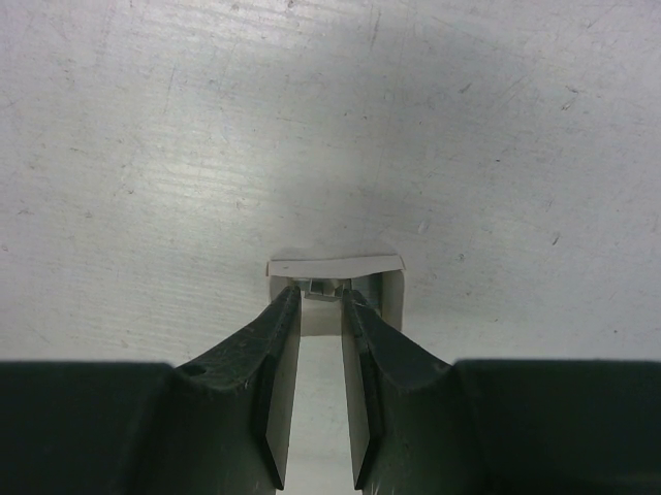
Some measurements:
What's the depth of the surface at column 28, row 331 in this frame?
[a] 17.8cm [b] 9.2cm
[a]
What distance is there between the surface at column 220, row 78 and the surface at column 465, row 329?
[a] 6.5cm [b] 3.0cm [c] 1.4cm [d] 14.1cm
[d]
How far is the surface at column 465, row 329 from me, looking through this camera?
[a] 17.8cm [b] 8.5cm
[a]
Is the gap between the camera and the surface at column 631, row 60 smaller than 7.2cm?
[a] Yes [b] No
[b]
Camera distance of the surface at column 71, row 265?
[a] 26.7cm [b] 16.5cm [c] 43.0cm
[b]
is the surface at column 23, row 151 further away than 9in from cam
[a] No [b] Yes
[a]
